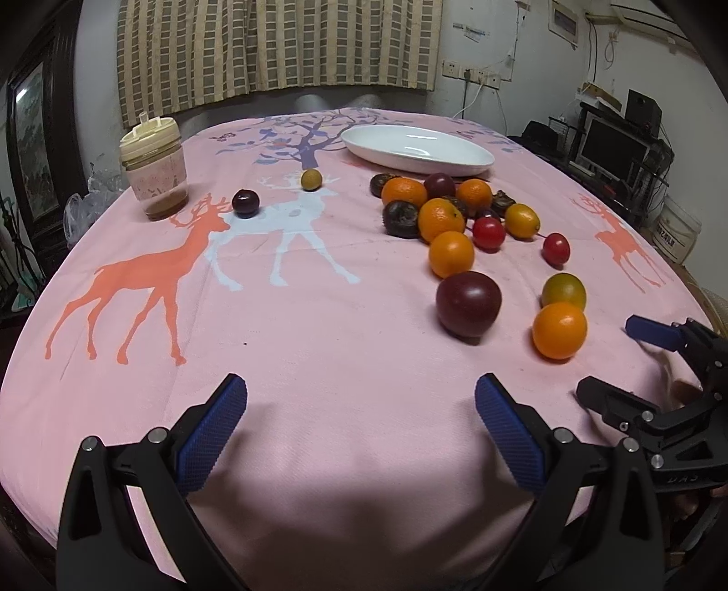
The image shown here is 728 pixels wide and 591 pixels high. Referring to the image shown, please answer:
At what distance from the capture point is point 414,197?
249mm

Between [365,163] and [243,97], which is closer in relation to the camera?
[365,163]

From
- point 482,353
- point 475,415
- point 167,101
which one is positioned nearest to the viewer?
point 475,415

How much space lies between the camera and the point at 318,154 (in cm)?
40.8

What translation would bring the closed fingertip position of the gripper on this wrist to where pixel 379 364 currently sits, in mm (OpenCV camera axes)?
(11, 1, 20)

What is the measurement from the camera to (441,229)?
0.215 metres

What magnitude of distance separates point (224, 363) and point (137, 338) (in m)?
0.081

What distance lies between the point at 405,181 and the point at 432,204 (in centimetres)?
5.0

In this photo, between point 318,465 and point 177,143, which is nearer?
point 318,465

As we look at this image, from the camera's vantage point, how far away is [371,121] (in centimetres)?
61.8

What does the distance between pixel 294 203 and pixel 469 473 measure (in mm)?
285

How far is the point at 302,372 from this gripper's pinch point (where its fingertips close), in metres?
0.035

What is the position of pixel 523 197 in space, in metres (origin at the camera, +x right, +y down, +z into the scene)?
(0.240, -0.150, 0.341)

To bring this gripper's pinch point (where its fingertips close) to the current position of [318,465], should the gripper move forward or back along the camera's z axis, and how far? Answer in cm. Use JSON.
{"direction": "back", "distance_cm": 2.4}

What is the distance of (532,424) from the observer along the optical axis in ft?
0.227

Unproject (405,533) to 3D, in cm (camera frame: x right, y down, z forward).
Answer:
(1.9, 9.6, 8.3)

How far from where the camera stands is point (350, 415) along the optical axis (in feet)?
0.419

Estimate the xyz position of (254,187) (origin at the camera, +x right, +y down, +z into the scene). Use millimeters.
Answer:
(-134, -143, 319)

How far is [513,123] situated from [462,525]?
1713 mm

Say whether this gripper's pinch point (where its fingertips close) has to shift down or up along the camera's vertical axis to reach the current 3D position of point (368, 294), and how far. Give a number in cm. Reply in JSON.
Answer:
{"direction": "up", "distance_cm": 3.8}

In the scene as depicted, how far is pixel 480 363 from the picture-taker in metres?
0.150

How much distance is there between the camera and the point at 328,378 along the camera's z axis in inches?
5.64

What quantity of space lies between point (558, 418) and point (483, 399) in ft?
0.211

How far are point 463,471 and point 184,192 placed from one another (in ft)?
1.302

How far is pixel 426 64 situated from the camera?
0.843 m

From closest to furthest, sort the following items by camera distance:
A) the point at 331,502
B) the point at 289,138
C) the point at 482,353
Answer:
1. the point at 331,502
2. the point at 482,353
3. the point at 289,138

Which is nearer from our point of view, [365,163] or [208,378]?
[208,378]
